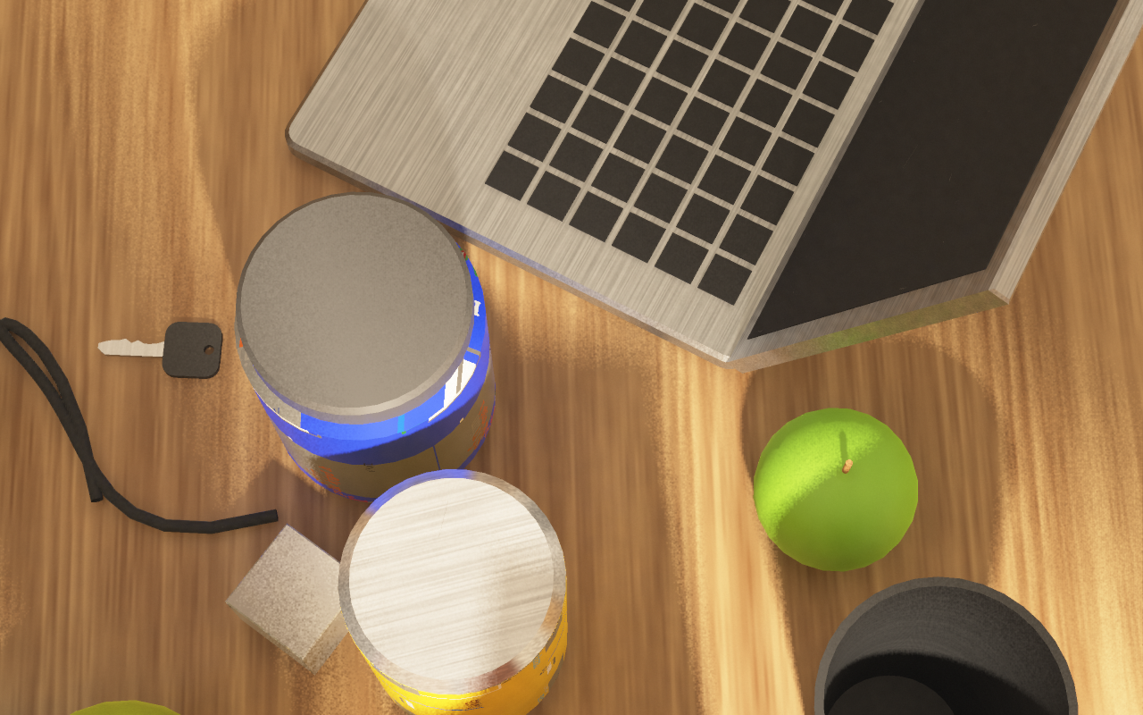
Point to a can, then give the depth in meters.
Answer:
(456, 595), 0.615 meters

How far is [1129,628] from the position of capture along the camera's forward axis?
722 millimetres

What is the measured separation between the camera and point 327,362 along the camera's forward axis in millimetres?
634

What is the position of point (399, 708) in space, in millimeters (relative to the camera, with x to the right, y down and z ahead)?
(-64, 131, 713)

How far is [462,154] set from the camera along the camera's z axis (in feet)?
2.525

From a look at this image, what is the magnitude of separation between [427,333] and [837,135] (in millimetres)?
221

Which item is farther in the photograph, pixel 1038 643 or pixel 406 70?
pixel 406 70

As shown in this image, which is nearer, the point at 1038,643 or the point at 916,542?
the point at 1038,643

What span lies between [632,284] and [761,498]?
105 mm

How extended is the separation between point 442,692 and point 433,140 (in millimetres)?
253

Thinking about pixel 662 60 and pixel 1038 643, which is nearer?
pixel 1038 643

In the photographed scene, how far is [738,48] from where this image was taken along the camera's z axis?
2.569 feet

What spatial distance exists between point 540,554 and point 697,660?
0.125 m

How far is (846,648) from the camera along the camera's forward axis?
637mm

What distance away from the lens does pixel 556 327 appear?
0.759 meters

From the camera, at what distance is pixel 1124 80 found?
79.3 cm

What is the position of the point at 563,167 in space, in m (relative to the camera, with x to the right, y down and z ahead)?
(-0.003, -0.076, 0.767)

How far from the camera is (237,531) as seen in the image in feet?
2.408
